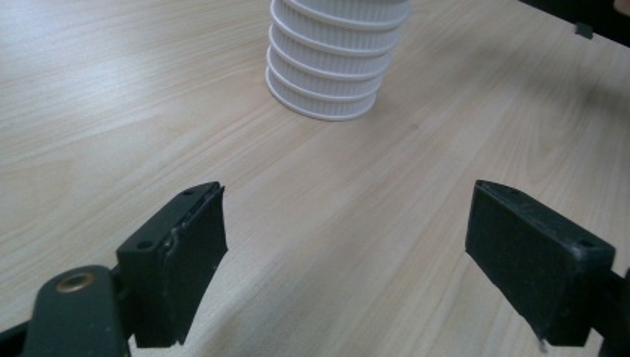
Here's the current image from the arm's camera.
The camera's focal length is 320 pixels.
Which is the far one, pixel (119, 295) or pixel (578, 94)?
pixel (578, 94)
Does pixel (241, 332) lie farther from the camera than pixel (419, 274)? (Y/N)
N
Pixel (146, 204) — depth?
14.6 cm
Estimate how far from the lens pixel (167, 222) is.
6.9 cm
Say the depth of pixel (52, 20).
21.9 cm
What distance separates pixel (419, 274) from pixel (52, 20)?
28.3 cm
